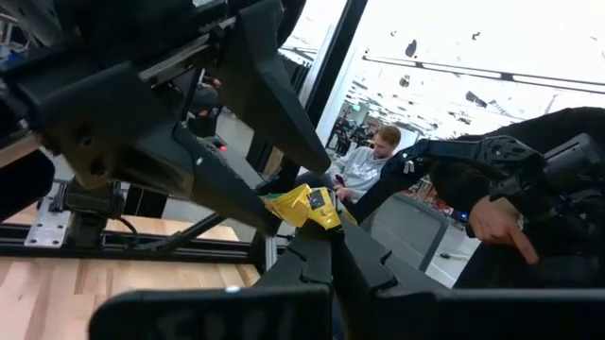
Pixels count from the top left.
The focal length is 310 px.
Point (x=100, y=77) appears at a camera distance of 0.3 feet.
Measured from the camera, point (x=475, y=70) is 12.5 feet away.
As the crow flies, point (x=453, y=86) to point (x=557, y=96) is 3.7 feet.
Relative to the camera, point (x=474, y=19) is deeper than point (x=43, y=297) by 11.2 feet.
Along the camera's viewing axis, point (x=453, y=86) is 13.2 feet out.
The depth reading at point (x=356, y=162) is 8.9 feet.
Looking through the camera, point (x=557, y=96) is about 10.9 feet away.
